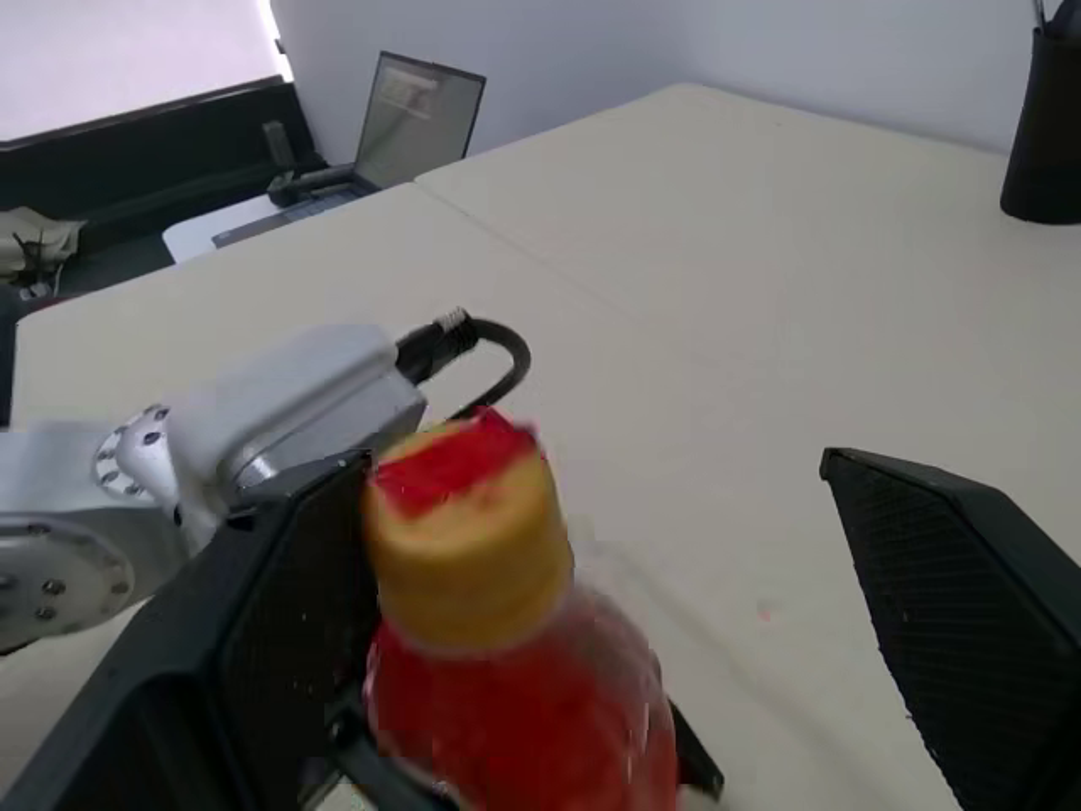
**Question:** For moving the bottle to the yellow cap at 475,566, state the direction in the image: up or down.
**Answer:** up

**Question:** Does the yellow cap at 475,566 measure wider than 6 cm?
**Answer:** nope

